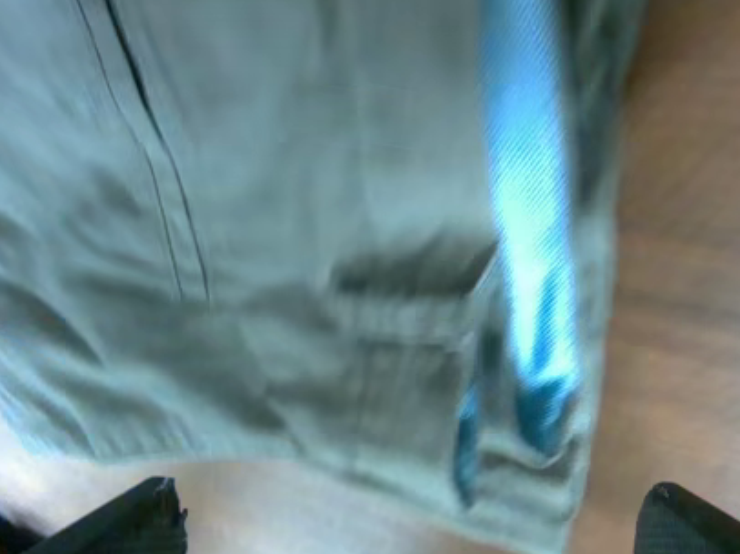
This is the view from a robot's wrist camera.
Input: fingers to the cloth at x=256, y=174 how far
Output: 134 millimetres.
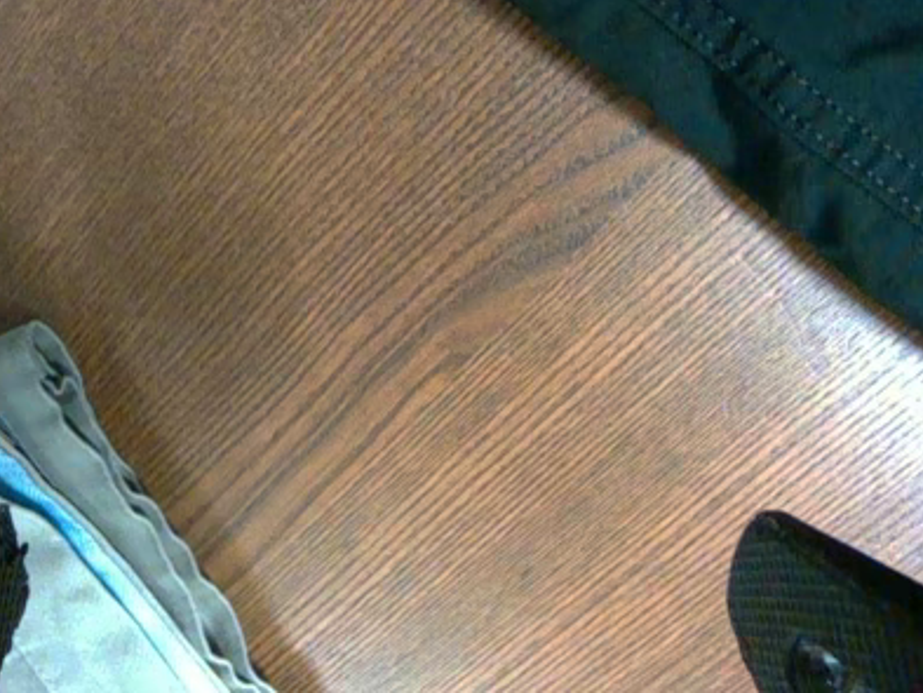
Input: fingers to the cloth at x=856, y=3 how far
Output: 163 millimetres.
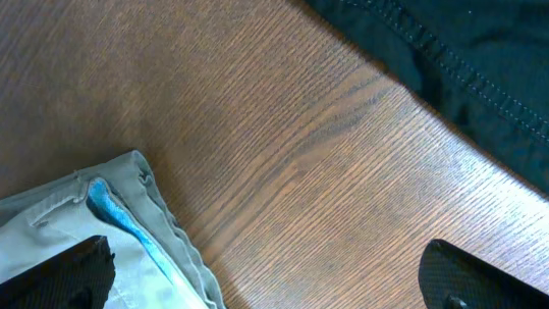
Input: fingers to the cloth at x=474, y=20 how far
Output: 162 millimetres.
